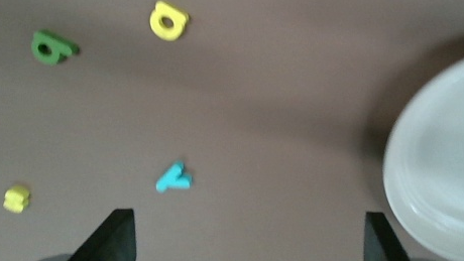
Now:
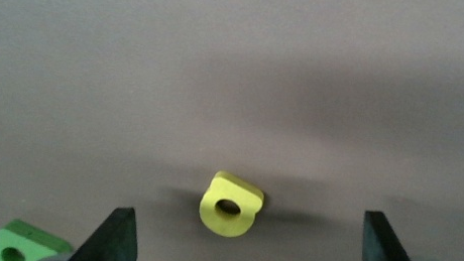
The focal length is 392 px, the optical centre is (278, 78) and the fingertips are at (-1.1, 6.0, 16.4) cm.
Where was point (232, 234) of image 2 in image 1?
[170, 38]
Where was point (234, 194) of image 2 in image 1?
[170, 14]
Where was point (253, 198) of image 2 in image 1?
[182, 17]
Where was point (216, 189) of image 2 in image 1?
[159, 10]
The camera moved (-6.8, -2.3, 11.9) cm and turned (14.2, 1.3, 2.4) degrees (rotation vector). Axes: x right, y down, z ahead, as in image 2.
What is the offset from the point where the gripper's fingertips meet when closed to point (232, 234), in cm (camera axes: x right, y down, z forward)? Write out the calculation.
In image 1: (170, 38)
Lens distortion: small
Corrected for the turn = (170, 38) rotated by (-14.2, -1.3, -2.4) degrees = (160, 141)
Disparity in y = 141 - 234 = -93 px
Pixels from centre = 141 - 78 = 63 px
Depth = (focal length × move down - pixels from centre × move ahead) / disparity = (392 × (-2.3) - 63 × 11.9) / (-93) = (-901.6 - 749.7) / (-93) = -1651.3 / (-93) = 17.8 cm
Right of the camera = (x - centre x) × depth / focal length = (232 - 278) × 17.8 / 392 = -2.1 cm
Down from the camera = (y - centre y) × depth / focal length = (234 - 78) × 17.8 / 392 = 7.1 cm
From the fingertips = (right, down, depth) - fingertips = (-2.1, 7.1, 17.8) - (-1.1, 6.0, 16.4) = (-1.0, 1.1, 1.4) cm
Would the fingertips close on that exact spot? maybe
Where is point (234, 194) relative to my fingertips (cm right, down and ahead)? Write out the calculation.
In image 1: (170, 14)
Lens distortion: small
Corrected for the turn = (170, 14) rotated by (-14.2, -1.3, -2.4) degrees = (161, 116)
Disparity in y = 116 - 194 = -78 px
Pixels from centre = 116 - 78 = 38 px
Depth = (focal length × move down - pixels from centre × move ahead) / disparity = (392 × (-2.3) - 38 × 11.9) / (-78) = (-901.6 - 452.2) / (-78) = -1353.8 / (-78) = 17.4 cm
Right of the camera = (x - centre x) × depth / focal length = (234 - 278) × 17.4 / 392 = -2.0 cm
Down from the camera = (y - centre y) × depth / focal length = (194 - 78) × 17.4 / 392 = 5.1 cm
From the fingertips = (right, down, depth) - fingertips = (-2.0, 5.1, 17.4) - (-1.1, 6.0, 16.4) = (-0.9, -0.9, 1.0) cm
Would the fingertips close on that exact spot? maybe
